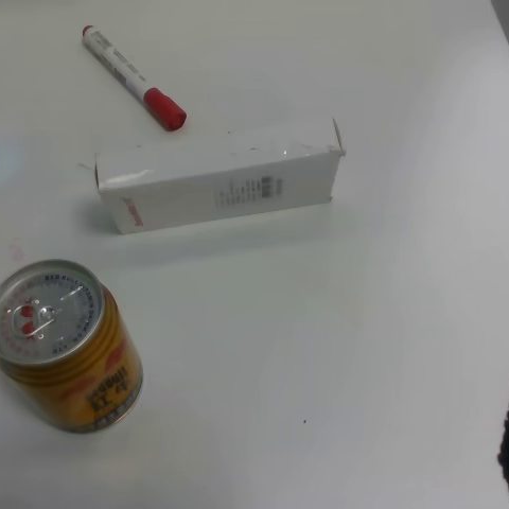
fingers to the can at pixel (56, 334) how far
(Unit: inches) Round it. Approximately 8 inches.
